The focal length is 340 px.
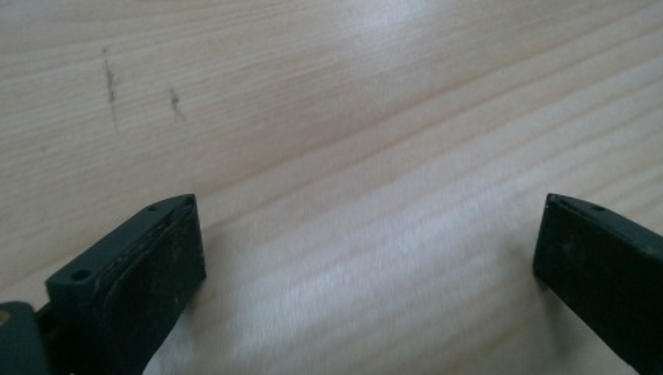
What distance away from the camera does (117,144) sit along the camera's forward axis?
11.6 centimetres

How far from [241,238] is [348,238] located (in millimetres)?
31

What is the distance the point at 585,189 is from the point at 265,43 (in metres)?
0.124

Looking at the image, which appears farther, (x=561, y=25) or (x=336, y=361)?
(x=561, y=25)

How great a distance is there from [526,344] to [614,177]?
6.3cm

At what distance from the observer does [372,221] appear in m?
0.102

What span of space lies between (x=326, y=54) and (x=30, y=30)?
0.404 feet

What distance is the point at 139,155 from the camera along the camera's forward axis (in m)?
0.114

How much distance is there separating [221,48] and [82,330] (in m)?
0.113

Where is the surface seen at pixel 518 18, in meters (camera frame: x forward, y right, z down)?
(0.141, 0.078, -0.071)

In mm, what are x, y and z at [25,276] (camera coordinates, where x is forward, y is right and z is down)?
(96, -87, 25)

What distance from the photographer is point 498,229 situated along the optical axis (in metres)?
0.101

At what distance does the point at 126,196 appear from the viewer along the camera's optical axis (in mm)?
107

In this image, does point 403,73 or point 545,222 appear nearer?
point 545,222

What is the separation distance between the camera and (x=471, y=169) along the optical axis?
0.110 metres

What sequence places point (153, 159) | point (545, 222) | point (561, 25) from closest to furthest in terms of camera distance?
point (545, 222)
point (153, 159)
point (561, 25)

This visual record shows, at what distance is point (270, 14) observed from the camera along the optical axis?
14.3 cm

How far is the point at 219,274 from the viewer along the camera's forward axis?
0.096 metres

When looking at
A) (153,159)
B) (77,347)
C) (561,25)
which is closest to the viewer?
(77,347)

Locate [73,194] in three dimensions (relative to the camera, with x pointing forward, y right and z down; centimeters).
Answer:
(10.8, -8.2, 0.2)

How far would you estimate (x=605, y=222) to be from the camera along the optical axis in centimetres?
6.7
